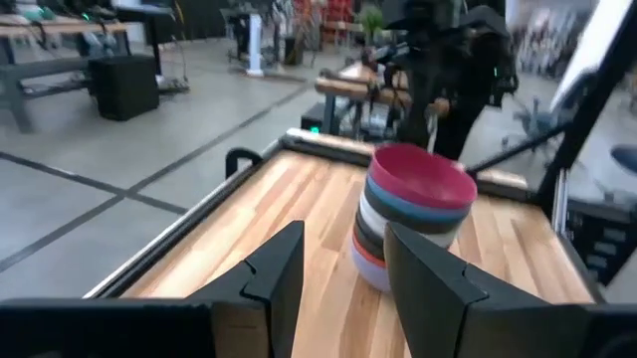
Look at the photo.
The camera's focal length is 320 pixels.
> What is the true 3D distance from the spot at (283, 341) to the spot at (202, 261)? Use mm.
roughly 524 mm
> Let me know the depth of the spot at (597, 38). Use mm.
roughly 3172 mm
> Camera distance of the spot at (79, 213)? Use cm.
roughly 198.0 cm
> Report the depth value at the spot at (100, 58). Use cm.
roughly 308.7 cm
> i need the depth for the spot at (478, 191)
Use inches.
roughly 34.5 in
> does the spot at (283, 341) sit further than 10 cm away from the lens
no
